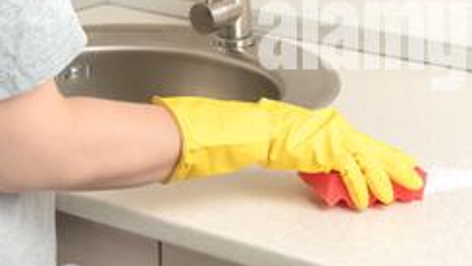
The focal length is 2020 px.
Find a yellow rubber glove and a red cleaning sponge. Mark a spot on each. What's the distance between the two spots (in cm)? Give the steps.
Yellow rubber glove: at (286, 145), depth ≈ 183.7 cm
Red cleaning sponge: at (341, 195), depth ≈ 186.3 cm
Difference in the image plane ≈ 6.9 cm
Depth difference = 186.3 − 183.7 = 2.6 cm
Total distance = √(difference in the image plane² + depth difference²) = √(6.9² + 2.6²) = 7.4 cm
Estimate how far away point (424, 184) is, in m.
1.911
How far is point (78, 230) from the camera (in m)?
2.027
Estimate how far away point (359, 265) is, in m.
1.746
